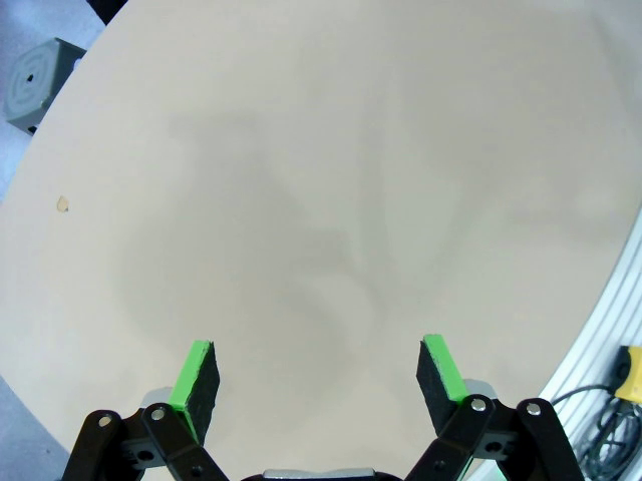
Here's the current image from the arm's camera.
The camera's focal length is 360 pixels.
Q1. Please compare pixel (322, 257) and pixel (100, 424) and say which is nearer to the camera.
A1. Looking at pixel (322, 257) and pixel (100, 424), the camera sits closer to pixel (100, 424).

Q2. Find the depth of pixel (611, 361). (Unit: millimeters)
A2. The depth of pixel (611, 361) is 412 mm.

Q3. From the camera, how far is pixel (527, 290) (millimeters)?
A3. As far as I can tell, pixel (527, 290) is 290 mm from the camera.

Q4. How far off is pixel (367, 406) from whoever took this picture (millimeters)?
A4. In camera coordinates, pixel (367, 406) has a depth of 297 mm.

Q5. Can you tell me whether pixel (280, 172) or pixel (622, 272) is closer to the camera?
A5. Pixel (280, 172) and pixel (622, 272) differ in depth, and the closer of them is pixel (280, 172).

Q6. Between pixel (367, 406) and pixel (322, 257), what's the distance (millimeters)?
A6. Measured in 3D, the distance from pixel (367, 406) to pixel (322, 257) is 138 mm.

